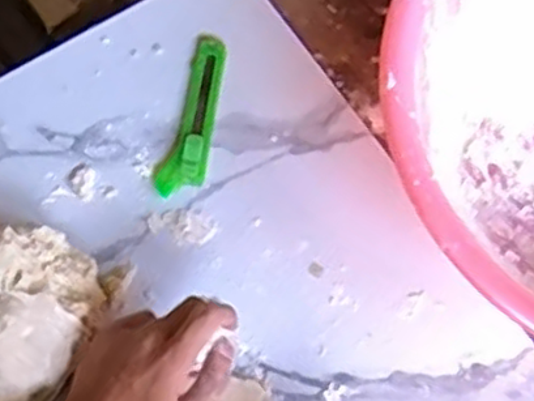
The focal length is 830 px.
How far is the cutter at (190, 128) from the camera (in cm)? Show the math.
Opposite edges: (218, 38), (165, 198)
Physical span parallel to the image plane ~ 13.6 cm
Span in pixels = sqrt((218 - 165)**2 + (198 - 38)**2) = 169 px
Depth = focal length * physical span / span in pixels = 830 * 13.6 / 169 = 66.8 cm
